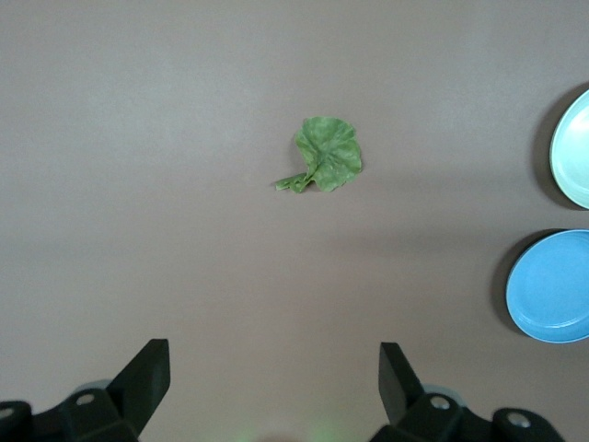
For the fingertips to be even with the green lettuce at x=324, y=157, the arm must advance 0.396 m.
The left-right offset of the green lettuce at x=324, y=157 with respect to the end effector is 0.051 m to the right.
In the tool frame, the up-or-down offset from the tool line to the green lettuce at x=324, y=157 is 0.132 m up.
